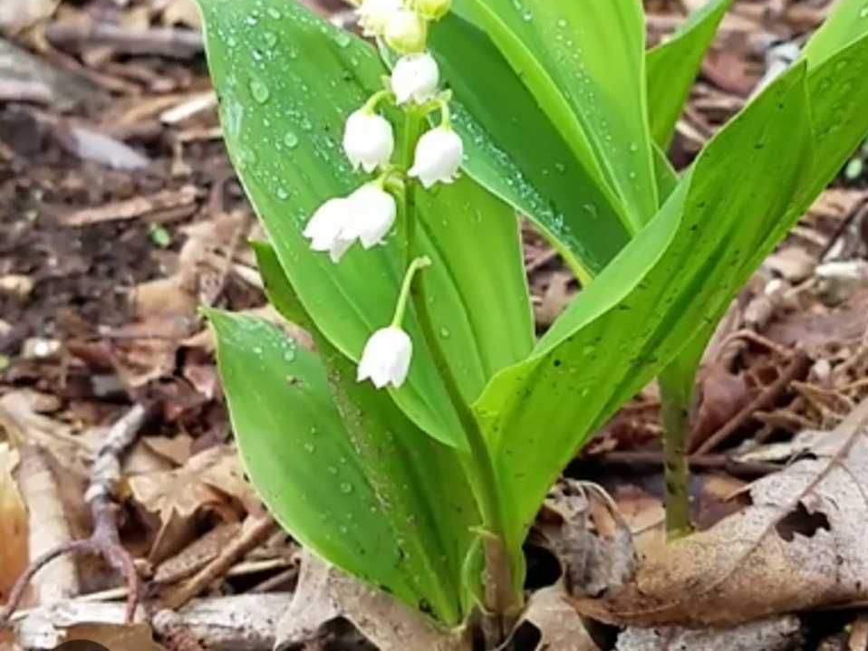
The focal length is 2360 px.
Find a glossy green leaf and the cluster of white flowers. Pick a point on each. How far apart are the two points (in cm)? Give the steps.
Glossy green leaf: pixel (646, 298), depth: about 31.3 cm
Cluster of white flowers: pixel (377, 141), depth: about 30.5 cm
Offset across the image: about 4.1 cm
Depth offset = 31.3 - 30.5 = 0.8 cm
Distance = sqrt(offset across the image^2 + depth offset^2) = sqrt(4.1^2 + 0.8^2) = 4.2 cm
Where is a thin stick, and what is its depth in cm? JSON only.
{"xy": [222, 561], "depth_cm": 39.8}
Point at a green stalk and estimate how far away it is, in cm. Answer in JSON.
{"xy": [480, 455], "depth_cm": 33.2}
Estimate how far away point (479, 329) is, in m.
0.354
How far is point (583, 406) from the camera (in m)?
0.332
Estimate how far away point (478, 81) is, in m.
0.359
